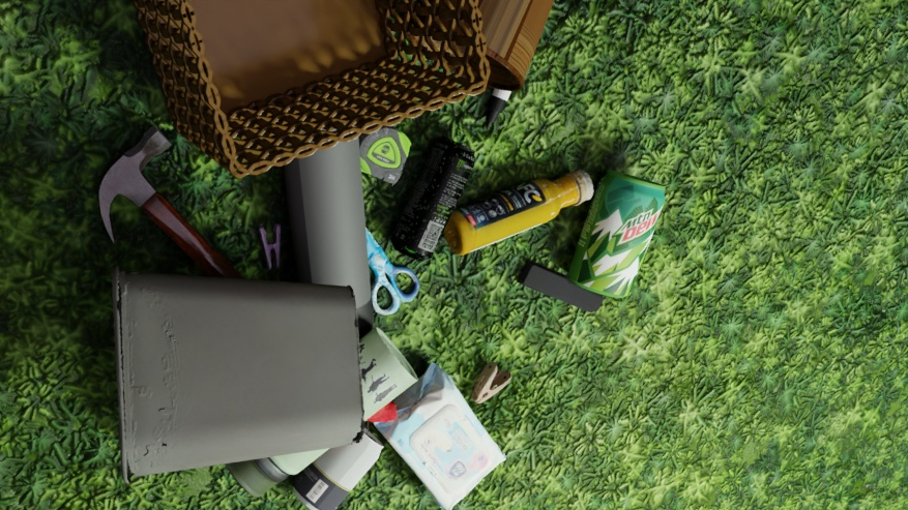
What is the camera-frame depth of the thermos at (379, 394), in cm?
106.3
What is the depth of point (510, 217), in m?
1.109
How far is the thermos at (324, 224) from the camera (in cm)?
103.4
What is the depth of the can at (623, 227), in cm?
118.7
